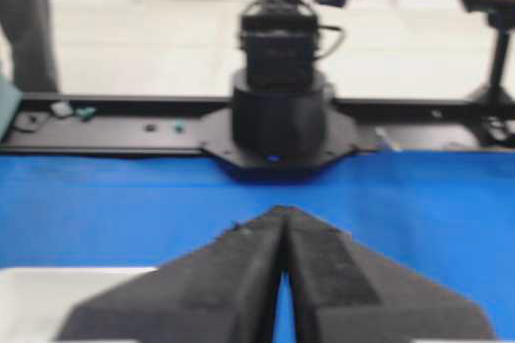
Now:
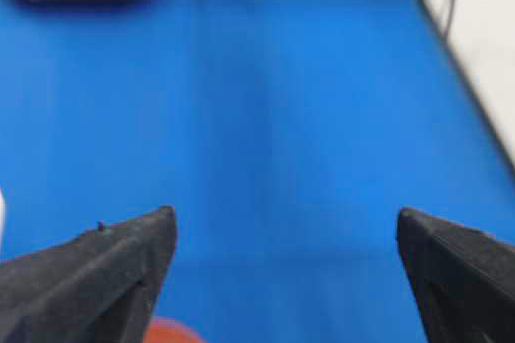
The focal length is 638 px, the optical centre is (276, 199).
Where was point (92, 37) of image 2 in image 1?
[282, 193]
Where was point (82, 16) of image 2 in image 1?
[275, 180]
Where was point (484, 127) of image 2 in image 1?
out of view
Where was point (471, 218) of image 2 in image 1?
out of view
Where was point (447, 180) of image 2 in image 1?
out of view
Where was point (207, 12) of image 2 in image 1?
[364, 181]
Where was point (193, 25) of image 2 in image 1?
[354, 189]
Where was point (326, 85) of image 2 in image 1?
[456, 232]
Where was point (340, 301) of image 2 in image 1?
out of view
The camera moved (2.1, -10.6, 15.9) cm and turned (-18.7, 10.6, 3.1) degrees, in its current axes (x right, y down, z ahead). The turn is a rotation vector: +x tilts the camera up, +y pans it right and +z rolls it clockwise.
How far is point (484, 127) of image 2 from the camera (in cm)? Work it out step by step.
In image 1: out of view, so can't triangulate
Estimated depth ≈ 52.3 cm
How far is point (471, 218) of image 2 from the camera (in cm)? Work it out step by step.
In image 1: out of view, so can't triangulate
Estimated depth ≈ 45.5 cm
